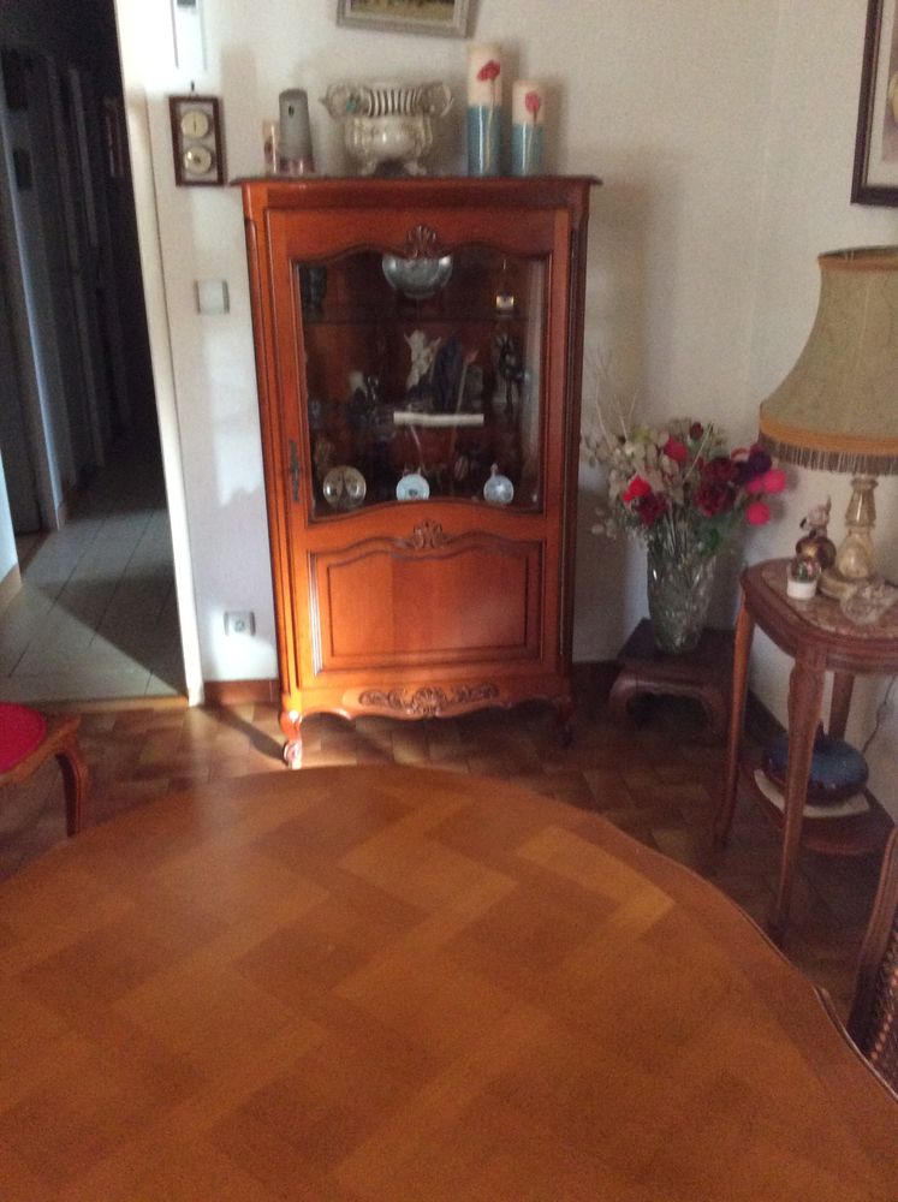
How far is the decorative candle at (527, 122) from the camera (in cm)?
265.5
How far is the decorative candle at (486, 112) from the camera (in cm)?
265.9
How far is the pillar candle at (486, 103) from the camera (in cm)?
265.9
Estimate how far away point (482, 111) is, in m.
2.62
